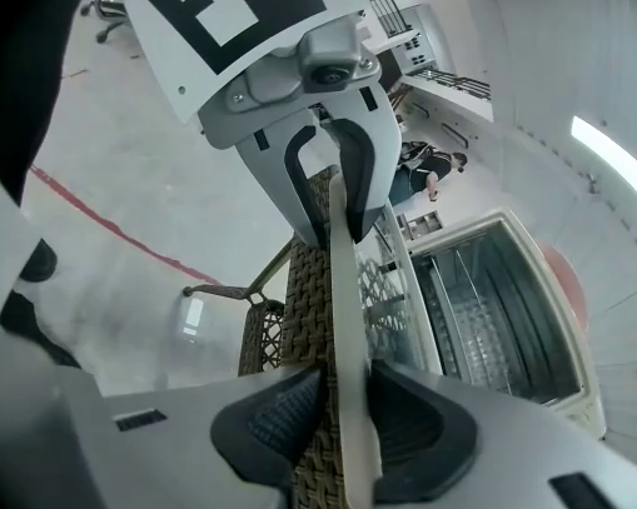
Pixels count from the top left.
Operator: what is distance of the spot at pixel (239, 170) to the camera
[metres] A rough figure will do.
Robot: about 1.12 m
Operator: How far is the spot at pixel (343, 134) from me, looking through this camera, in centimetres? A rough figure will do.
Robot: about 13 cm
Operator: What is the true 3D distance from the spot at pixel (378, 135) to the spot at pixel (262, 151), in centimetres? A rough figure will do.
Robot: about 8 cm
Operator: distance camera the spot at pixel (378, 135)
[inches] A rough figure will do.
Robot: about 4 in
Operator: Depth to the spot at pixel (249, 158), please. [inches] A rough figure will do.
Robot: about 4 in
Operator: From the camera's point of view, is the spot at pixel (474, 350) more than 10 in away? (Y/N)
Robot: Y
